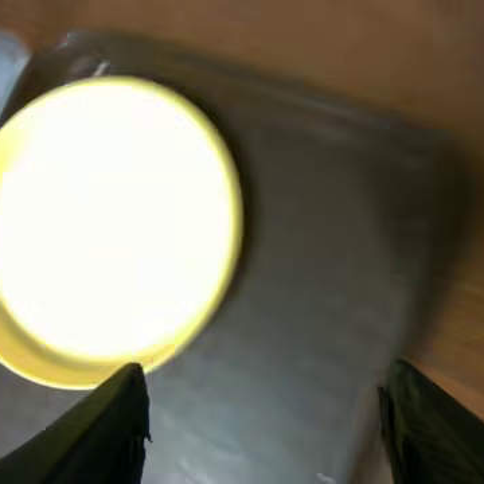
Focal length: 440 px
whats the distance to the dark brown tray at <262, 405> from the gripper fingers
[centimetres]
Close to 15.9 cm.

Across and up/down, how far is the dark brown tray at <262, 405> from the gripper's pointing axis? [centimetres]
Shift 0.3 cm right and 11.4 cm down.

